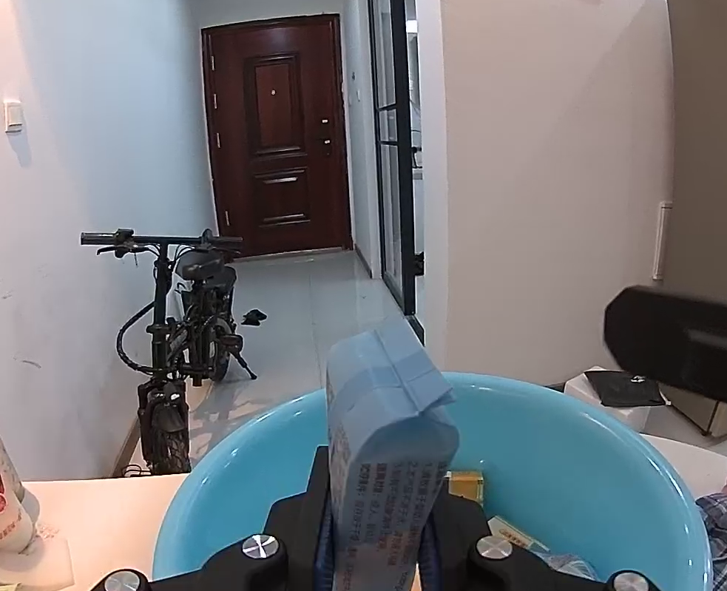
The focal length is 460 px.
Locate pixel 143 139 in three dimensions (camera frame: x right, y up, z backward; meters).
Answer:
(-1.101, 0.812, -2.015)

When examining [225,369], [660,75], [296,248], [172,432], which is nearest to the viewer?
[172,432]

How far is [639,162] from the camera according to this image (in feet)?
4.707

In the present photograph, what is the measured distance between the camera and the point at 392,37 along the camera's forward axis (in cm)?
214.3

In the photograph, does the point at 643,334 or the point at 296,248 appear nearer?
the point at 643,334

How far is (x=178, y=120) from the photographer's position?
2.665 m

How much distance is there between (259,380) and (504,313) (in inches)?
44.91

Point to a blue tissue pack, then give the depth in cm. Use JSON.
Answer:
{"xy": [384, 464], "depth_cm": 7.6}

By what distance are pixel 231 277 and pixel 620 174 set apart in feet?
5.488

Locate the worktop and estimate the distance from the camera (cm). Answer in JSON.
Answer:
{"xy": [108, 499], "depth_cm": 37.6}

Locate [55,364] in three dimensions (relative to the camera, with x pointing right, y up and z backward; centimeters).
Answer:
(-90.9, -17.7, -110.3)

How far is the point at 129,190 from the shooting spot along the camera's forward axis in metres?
1.830

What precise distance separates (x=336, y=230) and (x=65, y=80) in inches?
115.97

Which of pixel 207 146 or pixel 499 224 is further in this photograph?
pixel 207 146

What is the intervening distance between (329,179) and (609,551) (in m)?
3.836

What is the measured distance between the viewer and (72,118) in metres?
1.256

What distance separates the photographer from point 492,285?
5.026 feet

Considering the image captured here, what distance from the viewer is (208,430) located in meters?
1.674

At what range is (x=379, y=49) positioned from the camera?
2.603m
